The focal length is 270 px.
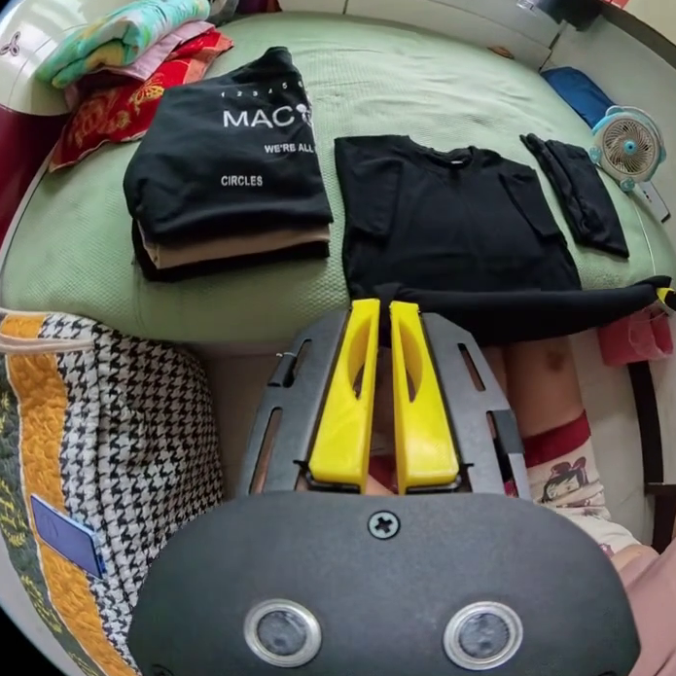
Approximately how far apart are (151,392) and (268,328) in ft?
1.14

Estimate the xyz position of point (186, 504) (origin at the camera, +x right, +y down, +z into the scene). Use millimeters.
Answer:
(-409, 426, 590)

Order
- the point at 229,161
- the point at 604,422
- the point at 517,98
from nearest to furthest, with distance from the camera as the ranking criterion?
the point at 229,161
the point at 517,98
the point at 604,422

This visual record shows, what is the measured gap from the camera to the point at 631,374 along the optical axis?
1030mm

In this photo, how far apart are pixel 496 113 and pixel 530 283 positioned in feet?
2.45

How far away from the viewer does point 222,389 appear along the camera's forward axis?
0.96 metres

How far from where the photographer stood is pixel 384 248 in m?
0.50

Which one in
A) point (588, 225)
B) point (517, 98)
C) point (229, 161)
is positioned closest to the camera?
point (229, 161)

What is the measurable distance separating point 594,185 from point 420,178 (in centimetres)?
69.3

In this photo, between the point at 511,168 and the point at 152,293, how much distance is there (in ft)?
3.03

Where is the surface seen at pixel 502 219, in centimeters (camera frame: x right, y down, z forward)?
(38.3, -28.3, 52.8)

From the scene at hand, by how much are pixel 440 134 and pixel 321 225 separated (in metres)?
0.51

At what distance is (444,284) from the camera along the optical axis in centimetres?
49.2

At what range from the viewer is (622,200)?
0.61 metres

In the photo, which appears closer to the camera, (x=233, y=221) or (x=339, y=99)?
(x=233, y=221)

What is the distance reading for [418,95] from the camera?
25.85 inches

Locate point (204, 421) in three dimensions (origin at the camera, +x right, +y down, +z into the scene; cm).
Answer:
(-39.3, 24.2, 74.2)

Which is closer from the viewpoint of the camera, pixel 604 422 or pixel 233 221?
pixel 233 221

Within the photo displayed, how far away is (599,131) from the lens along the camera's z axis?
1.851ft

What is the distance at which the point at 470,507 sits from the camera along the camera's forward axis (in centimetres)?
4.9

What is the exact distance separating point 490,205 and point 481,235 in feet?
0.37

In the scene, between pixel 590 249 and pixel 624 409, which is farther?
pixel 624 409

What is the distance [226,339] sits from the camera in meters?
0.51
